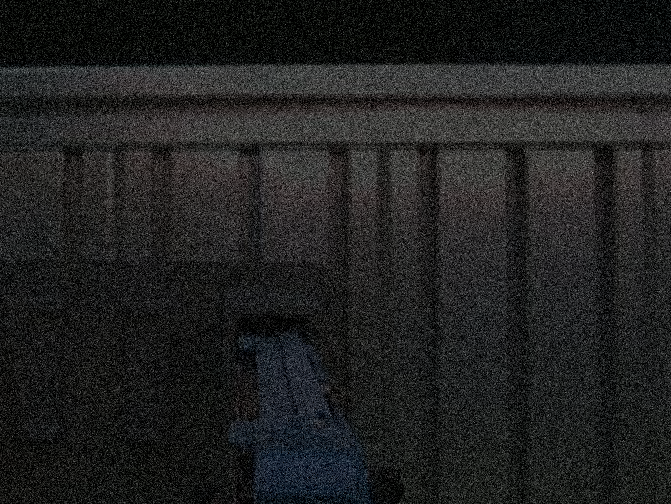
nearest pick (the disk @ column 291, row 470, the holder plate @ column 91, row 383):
disk
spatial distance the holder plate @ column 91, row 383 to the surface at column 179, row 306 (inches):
2.0
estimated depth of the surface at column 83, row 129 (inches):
12.9
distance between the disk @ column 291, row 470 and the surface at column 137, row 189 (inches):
8.8
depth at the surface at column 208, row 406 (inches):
12.9
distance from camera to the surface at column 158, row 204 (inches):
13.1
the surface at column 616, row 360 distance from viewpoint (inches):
14.1
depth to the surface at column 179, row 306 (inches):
12.8
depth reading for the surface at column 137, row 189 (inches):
13.0
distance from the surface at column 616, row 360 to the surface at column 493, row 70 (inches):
5.5
